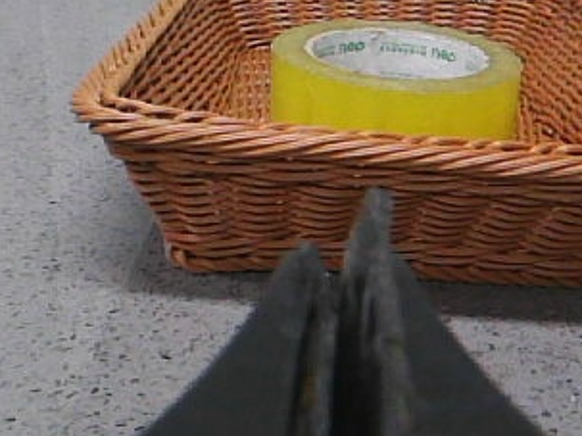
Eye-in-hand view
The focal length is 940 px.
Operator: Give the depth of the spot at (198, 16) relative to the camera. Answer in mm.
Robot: 522 mm
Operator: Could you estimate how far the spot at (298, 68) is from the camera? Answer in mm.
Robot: 379 mm
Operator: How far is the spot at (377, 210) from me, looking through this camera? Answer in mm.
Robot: 133 mm
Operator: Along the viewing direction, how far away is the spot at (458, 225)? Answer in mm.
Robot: 324 mm
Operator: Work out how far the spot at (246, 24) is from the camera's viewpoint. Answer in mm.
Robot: 599 mm
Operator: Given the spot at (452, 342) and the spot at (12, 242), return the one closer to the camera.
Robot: The spot at (452, 342)
